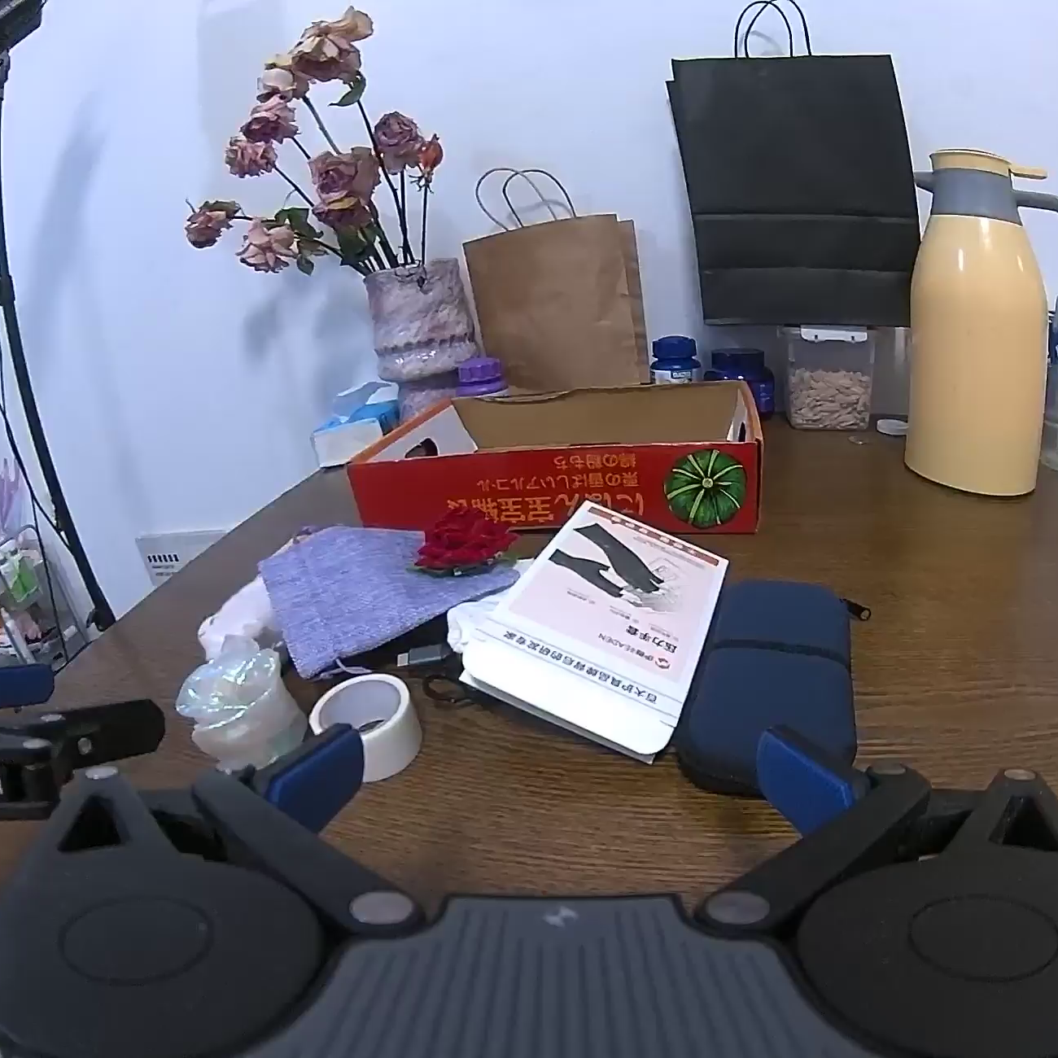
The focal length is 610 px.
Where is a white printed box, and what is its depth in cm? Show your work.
Position in the image: (602, 627)
Edges: (513, 586), (698, 665)
Span in the image = √((698 − 513)² + (665 − 586)²) = 201 px
True span ≈ 9.4 cm
Depth = focal length × true span ÷ span in the image = 610 × 9.4 ÷ 201 = 28.5 cm
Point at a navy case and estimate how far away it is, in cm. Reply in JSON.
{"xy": [773, 668], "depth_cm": 25.0}
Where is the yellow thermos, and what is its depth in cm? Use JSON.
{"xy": [977, 326], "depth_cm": 37.3}
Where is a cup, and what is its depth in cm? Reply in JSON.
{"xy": [240, 701], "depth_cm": 24.3}
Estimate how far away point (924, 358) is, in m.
0.43
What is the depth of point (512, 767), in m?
0.26
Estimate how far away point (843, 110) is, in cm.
42.9
